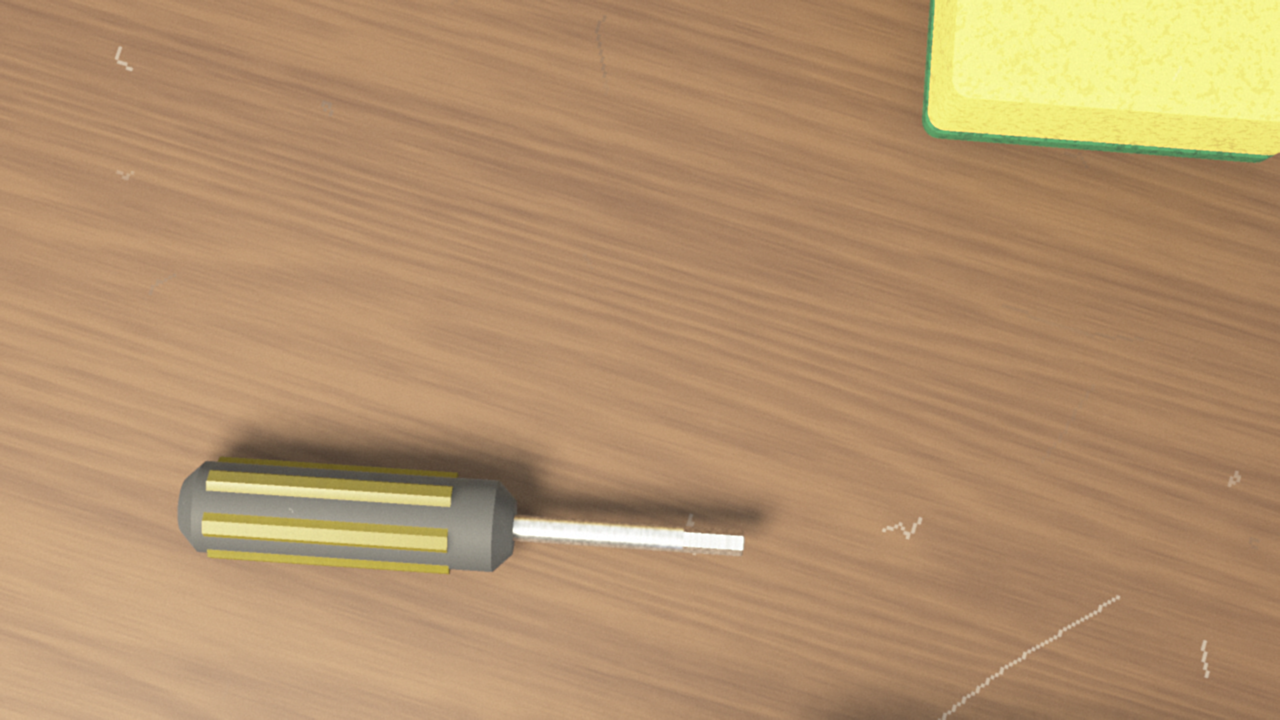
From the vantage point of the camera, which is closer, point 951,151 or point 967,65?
point 967,65

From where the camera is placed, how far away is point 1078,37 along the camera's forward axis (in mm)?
274

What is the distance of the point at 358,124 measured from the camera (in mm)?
307

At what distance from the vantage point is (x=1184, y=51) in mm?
273

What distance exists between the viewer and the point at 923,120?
0.304 m

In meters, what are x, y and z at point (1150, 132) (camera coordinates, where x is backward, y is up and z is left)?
(-0.288, 0.037, -0.083)

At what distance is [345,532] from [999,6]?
132 mm

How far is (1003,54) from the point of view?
27.3 cm

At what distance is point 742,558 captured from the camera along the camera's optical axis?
0.300 m

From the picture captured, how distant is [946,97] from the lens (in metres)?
0.282

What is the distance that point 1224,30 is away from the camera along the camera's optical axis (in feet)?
0.898

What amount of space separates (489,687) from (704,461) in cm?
5.2

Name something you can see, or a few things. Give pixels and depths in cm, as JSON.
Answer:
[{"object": "screwdriver", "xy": [391, 519], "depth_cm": 28.5}]

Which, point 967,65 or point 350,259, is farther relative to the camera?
point 350,259

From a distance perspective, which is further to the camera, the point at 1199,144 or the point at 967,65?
the point at 1199,144

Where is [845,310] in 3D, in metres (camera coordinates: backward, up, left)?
(-0.304, 0.008, -0.035)

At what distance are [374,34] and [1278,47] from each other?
14.8 centimetres

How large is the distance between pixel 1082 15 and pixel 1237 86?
26 mm
